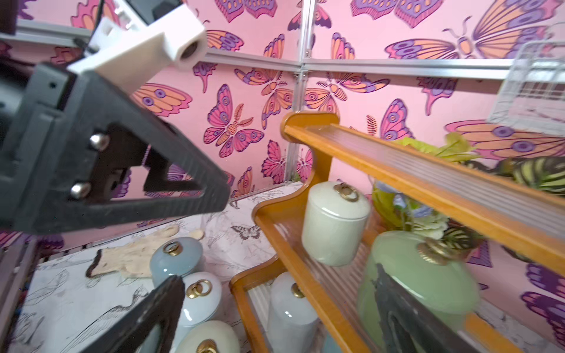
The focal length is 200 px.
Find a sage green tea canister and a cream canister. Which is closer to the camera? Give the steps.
Sage green tea canister: pixel (418, 260), depth ≈ 15.9 cm
Cream canister: pixel (338, 207), depth ≈ 22.1 cm
Depths: 15.9 < 22.1
Closer to the camera: sage green tea canister
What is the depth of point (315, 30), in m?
0.645
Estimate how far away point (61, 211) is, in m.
0.078
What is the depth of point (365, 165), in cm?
17.9
